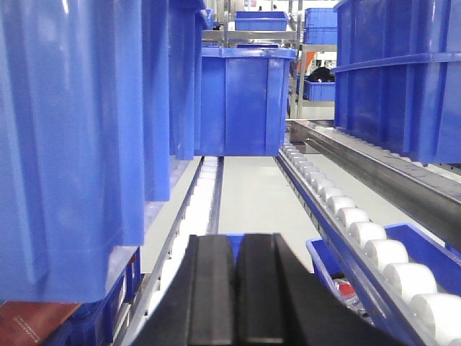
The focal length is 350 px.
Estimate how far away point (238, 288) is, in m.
0.088
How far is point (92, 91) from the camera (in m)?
0.165
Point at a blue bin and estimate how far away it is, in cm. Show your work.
Location: (243, 79)
Opposite edges: (241, 155), (249, 49)
Size in pixels = sqrt((249 - 241)^2 + (155 - 49)^2) = 106 px
Real size ≈ 17.5 cm
Depth = focal length * real size / size in pixels = 350 * 17.5 / 106 = 57.8 cm
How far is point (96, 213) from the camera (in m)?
0.180
